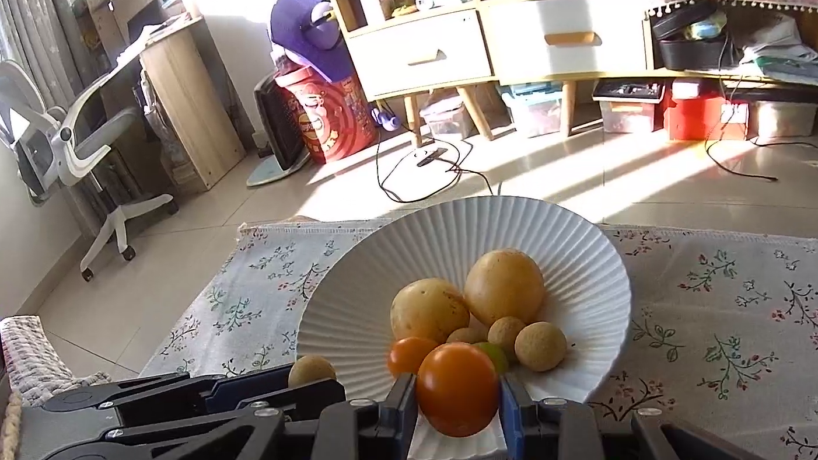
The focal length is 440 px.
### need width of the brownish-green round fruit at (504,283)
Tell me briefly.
Best guess: 0.049 meters.

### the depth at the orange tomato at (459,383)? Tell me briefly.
0.130 meters or so.

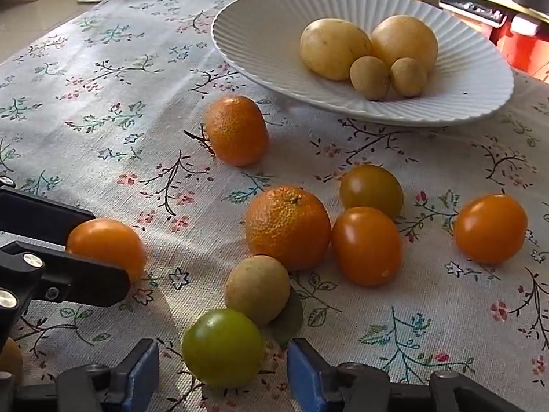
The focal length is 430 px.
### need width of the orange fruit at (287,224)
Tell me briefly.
Best guess: 0.038 meters.

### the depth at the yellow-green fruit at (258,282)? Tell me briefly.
0.163 meters or so.

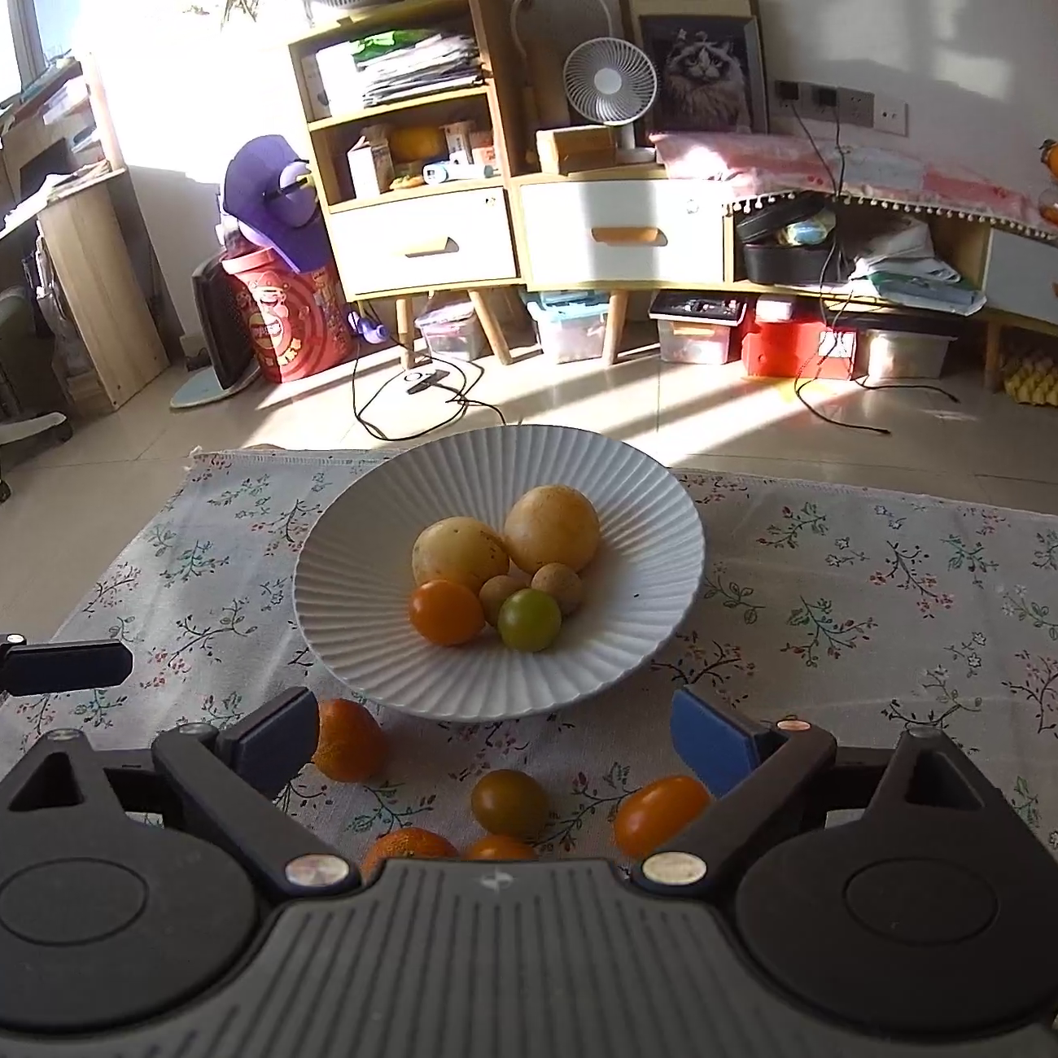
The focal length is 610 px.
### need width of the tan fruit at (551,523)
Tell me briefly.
Best guess: 0.048 meters.

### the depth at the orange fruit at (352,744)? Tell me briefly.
0.241 meters or so.

